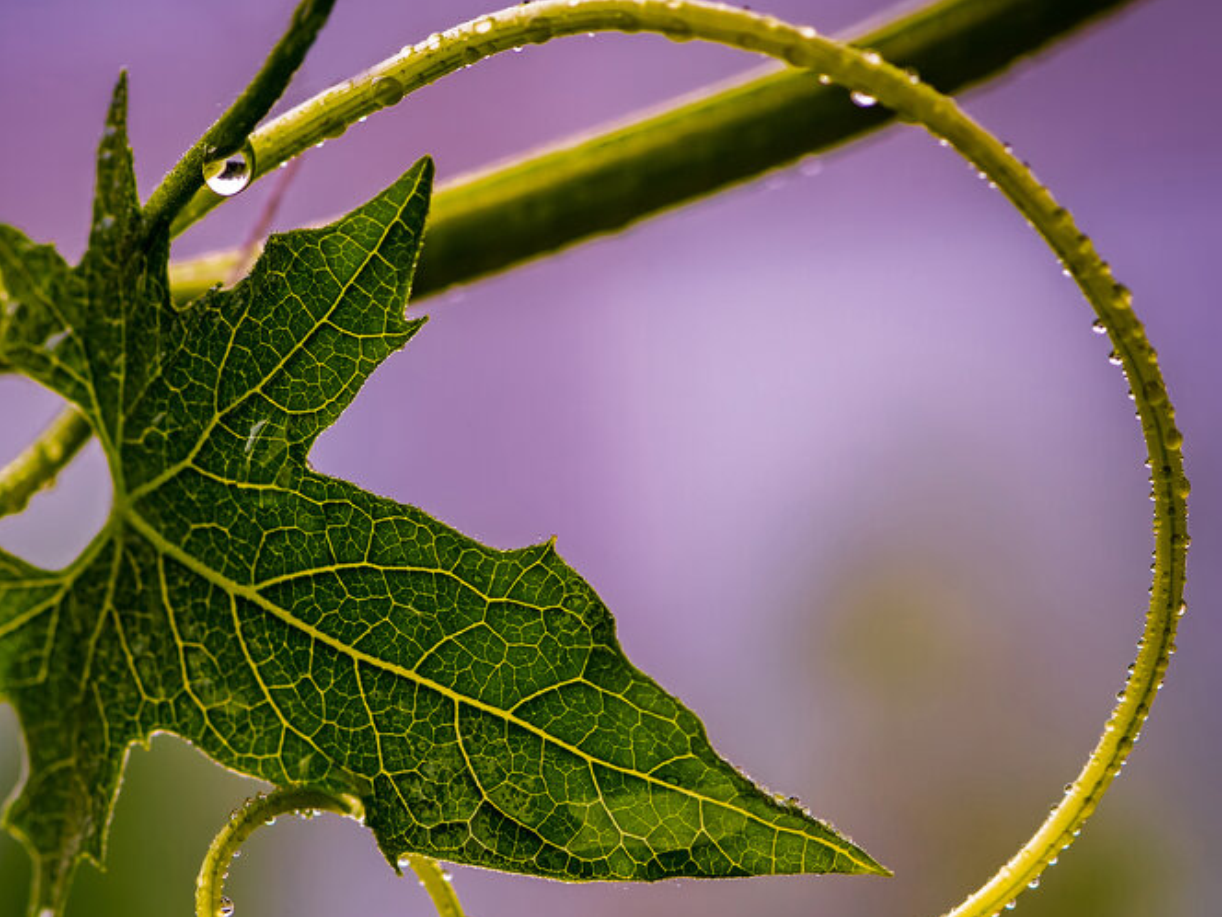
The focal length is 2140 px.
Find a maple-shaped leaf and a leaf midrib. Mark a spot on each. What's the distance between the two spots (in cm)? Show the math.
Maple-shaped leaf: pixel (299, 590), depth ≈ 10.0 cm
Leaf midrib: pixel (440, 685), depth ≈ 9.9 cm
Gap in the image plane ≈ 0.8 cm
Depth gap = 10.0 − 9.9 = 0.1 cm
Total distance = √(gap in the image plane² + depth gap²) = √(0.8² + 0.1²) = 0.8 cm
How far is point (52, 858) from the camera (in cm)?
9.9
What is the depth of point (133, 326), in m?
0.099
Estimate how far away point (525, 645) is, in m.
0.097
